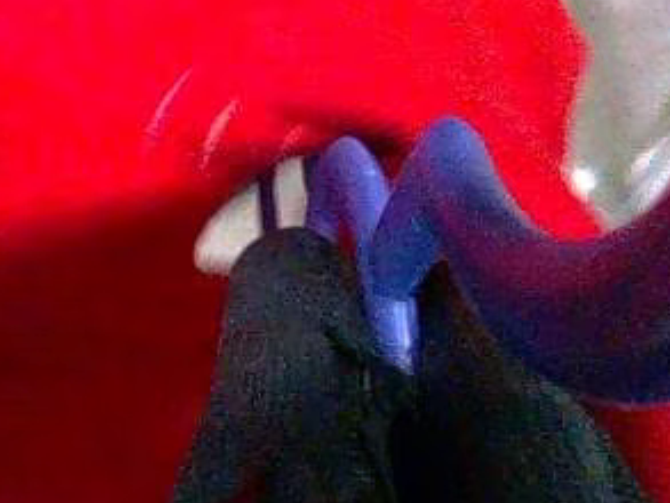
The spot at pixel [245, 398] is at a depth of 6.6 cm.
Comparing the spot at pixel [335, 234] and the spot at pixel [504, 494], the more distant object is the spot at pixel [335, 234].
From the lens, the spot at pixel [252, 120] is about 10.8 cm away.
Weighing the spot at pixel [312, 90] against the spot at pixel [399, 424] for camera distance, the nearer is the spot at pixel [399, 424].
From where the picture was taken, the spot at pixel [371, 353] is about 6.9 cm away.
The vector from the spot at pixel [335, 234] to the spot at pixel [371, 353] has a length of 2.2 cm.
